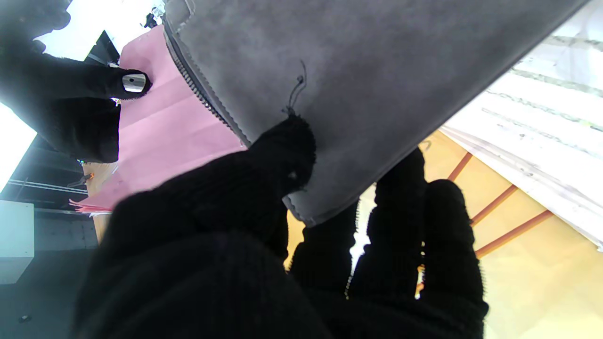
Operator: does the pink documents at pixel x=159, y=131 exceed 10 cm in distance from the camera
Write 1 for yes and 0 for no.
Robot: 1
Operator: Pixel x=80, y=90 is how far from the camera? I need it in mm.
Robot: 169 mm or so.
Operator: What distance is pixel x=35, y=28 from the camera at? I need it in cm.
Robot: Roughly 18.8 cm from the viewpoint.
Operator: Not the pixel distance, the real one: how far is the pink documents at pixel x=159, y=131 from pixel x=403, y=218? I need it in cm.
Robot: About 19.3 cm, straight-line.
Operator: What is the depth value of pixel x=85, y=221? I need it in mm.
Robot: Maybe 2579 mm.
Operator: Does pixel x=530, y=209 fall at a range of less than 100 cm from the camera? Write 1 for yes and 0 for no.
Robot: 1
